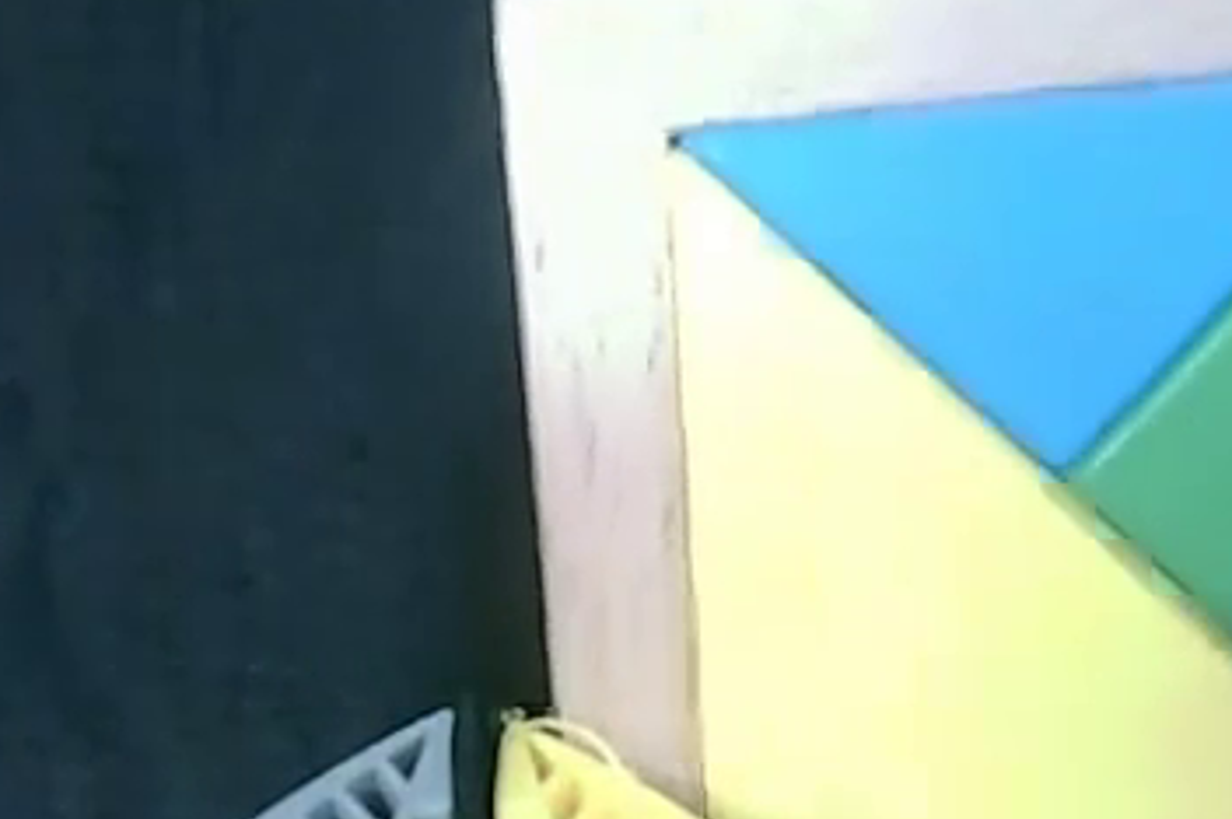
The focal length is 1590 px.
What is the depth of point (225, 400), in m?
0.117
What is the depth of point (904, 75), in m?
0.107
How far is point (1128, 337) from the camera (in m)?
0.109
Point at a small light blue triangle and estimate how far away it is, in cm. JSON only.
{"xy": [1048, 239], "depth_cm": 10.8}
